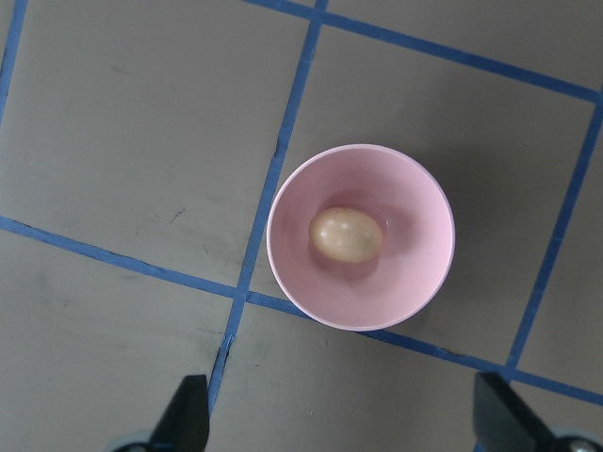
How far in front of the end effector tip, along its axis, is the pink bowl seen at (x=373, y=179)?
7.4 inches

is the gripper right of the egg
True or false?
false

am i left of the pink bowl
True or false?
true

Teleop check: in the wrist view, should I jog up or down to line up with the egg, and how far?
up 1.4 inches

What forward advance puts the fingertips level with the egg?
7.0 inches

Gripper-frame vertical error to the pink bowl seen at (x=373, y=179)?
up 3.0 inches

